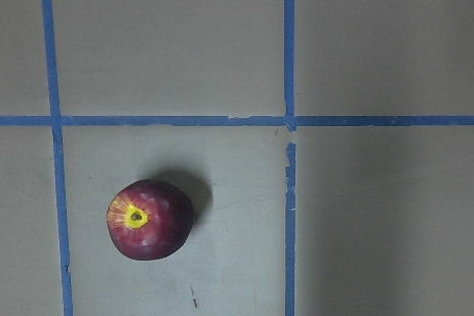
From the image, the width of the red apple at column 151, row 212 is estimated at 7.7 centimeters.
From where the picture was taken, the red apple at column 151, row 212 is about 42.4 centimeters away.
